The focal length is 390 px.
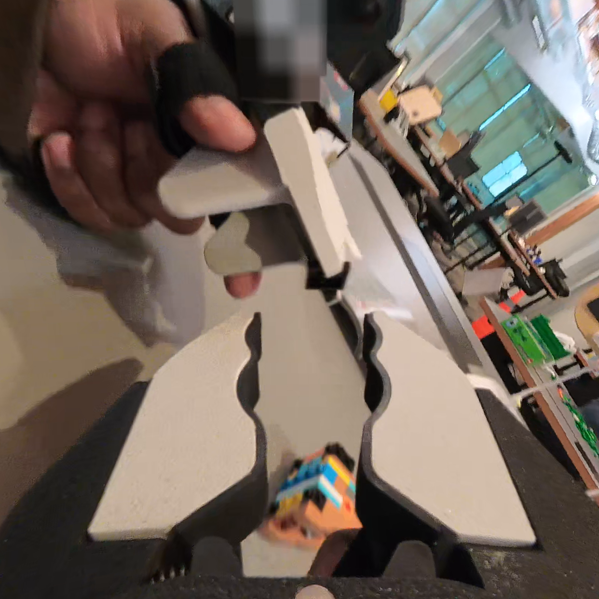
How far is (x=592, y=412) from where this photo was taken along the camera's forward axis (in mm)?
1837

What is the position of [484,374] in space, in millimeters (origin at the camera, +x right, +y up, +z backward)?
(289, -121, -579)

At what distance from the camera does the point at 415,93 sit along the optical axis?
3.012 metres

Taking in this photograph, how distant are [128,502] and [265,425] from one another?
15.7 centimetres

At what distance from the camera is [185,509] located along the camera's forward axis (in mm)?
63

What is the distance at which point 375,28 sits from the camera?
0.696ft

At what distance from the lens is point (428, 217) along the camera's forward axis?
4.417 metres

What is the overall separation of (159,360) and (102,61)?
0.127 meters

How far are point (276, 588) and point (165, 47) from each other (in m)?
0.168

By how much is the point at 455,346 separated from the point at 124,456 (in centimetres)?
56.0

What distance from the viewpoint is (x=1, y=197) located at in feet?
0.621

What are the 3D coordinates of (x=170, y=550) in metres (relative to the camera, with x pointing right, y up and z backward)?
(-0.021, -0.041, -0.059)

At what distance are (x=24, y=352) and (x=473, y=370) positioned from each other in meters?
0.553

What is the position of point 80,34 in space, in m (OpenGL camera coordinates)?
(-0.083, 0.099, -0.165)

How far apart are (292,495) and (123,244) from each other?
0.531 ft

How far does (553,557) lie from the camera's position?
5.5 cm

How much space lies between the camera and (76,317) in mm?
178

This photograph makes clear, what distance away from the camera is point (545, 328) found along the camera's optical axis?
1.881 meters
